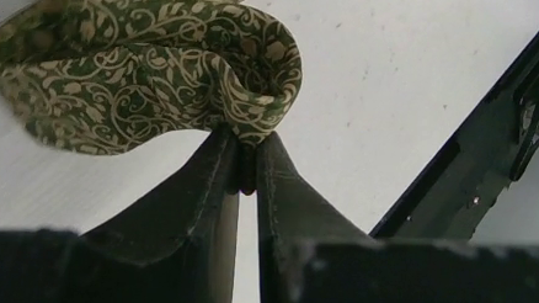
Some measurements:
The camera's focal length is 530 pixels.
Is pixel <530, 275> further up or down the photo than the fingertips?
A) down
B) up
A

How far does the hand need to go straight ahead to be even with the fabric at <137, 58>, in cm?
0.9 cm

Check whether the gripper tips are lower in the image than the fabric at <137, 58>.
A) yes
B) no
A

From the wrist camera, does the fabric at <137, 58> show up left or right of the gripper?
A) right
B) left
B

